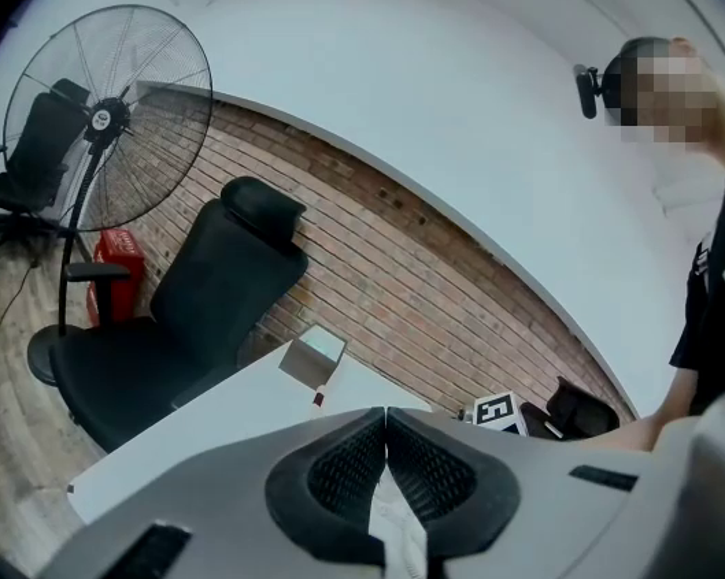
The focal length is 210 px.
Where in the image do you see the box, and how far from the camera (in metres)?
[311,359], 0.484 metres

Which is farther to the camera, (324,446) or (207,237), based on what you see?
(207,237)

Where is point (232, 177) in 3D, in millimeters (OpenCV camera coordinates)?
(-621, -535, 852)

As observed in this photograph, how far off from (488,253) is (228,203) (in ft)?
3.484

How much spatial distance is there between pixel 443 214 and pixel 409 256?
0.694ft

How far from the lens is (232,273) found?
27.62 inches

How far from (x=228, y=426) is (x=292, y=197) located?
0.836 metres

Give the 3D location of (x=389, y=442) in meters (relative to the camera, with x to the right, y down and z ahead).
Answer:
(0.013, 0.079, 0.090)

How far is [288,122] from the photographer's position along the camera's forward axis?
0.756m

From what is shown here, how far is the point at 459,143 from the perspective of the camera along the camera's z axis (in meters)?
0.648

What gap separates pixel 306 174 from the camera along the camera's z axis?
0.828 metres

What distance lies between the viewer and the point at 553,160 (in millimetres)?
612

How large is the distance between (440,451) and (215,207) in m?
0.996

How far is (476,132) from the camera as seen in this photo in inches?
25.16

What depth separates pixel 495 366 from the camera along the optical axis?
801mm

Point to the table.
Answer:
(202,425)

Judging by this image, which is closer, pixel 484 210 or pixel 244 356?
pixel 484 210

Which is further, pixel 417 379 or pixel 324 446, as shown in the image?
pixel 417 379

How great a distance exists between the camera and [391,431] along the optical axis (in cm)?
9.0
